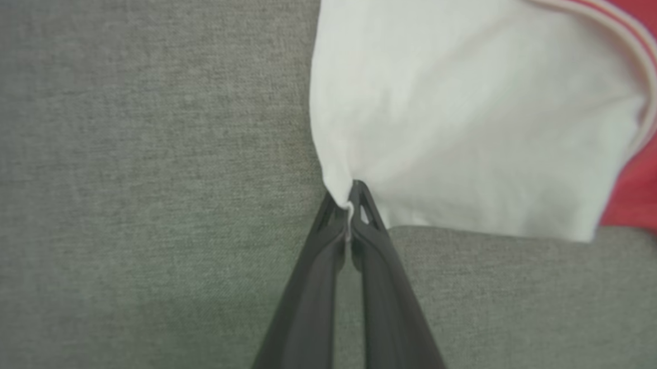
depth of point (x=373, y=228)	8.3 centimetres
depth to point (x=618, y=238)	10.8 centimetres
point (x=102, y=190) depth from viewpoint	9.6 centimetres
distance between point (x=530, y=345) and point (x=618, y=238)	5.9 centimetres
camera depth of point (x=164, y=63)	9.3 centimetres
point (x=430, y=152) z distance from camera	9.9 centimetres
